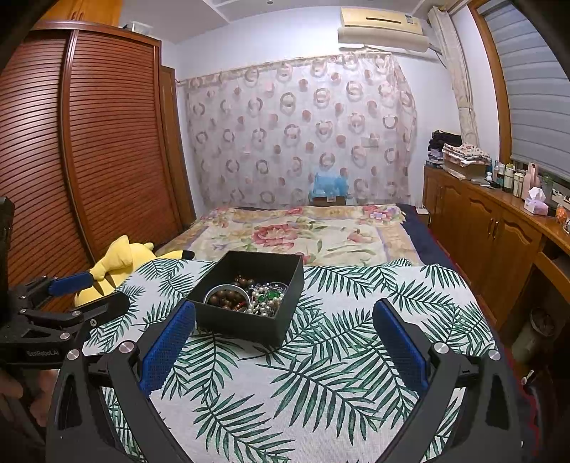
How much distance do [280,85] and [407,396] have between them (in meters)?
2.254

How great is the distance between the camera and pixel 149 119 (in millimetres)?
1011

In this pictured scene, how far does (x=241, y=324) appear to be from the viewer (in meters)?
0.243

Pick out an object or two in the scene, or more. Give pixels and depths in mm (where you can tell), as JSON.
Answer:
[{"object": "jewelry", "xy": [249, 295], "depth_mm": 316}, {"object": "slatted wardrobe", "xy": [89, 160]}]

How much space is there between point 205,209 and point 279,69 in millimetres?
1747

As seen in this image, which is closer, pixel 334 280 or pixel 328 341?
pixel 328 341

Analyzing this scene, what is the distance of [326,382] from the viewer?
0.644 feet

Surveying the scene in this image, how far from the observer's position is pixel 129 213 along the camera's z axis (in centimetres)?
95.9

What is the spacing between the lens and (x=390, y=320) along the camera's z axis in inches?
3.50

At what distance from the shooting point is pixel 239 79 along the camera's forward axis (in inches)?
67.67

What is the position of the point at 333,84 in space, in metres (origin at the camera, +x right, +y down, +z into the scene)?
(0.454, -1.444, 1.619)

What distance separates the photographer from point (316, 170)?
80.33 inches

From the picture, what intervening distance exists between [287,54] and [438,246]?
2068 millimetres

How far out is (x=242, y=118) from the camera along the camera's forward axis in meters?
1.904

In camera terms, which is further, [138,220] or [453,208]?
[453,208]

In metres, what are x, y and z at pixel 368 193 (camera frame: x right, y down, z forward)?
(0.822, -0.459, 1.998)

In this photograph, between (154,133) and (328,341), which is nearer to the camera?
(328,341)

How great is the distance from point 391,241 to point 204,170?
201.5cm
